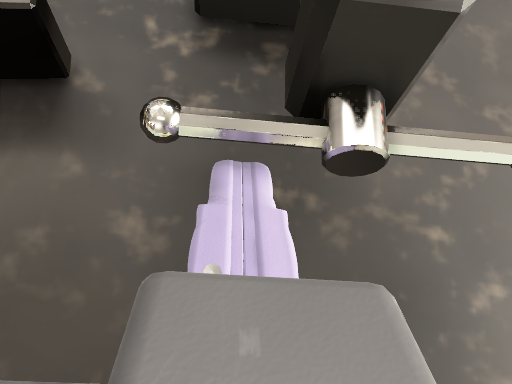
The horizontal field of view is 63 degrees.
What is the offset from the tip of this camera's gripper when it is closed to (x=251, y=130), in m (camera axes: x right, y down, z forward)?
(0.005, -0.018, -0.012)

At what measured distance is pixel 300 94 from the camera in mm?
174

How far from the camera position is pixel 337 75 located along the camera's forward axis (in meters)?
0.159

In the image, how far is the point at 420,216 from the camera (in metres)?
0.254

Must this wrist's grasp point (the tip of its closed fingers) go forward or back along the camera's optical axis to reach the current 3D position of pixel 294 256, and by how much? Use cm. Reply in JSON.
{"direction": "back", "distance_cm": 5.9}

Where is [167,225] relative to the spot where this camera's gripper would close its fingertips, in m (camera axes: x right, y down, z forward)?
(-0.044, 0.024, 0.067)

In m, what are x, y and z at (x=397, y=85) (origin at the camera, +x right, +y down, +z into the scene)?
(0.055, -0.042, 0.163)

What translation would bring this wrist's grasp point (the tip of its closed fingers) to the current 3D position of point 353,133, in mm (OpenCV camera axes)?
(42, -17, -17)

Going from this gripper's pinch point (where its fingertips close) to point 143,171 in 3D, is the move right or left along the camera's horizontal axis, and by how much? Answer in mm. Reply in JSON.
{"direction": "left", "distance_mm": 60}

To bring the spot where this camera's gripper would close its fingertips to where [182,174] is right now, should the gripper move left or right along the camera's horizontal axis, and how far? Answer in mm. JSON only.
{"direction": "left", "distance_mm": 38}

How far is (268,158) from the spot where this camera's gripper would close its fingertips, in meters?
0.093

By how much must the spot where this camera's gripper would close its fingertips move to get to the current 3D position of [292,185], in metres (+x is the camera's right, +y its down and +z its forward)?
(0.029, 0.001, 0.085)

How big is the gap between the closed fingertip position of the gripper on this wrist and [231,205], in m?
0.040

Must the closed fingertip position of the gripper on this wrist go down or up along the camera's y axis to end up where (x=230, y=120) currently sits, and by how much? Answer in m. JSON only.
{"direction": "up", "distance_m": 0.022}

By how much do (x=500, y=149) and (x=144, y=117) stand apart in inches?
5.46

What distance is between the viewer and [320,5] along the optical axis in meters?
0.134

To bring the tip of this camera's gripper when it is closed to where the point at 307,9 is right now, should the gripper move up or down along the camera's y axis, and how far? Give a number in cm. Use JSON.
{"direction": "up", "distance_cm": 6.1}

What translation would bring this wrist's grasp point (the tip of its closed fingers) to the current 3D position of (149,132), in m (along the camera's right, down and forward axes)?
(-0.033, -0.017, -0.014)
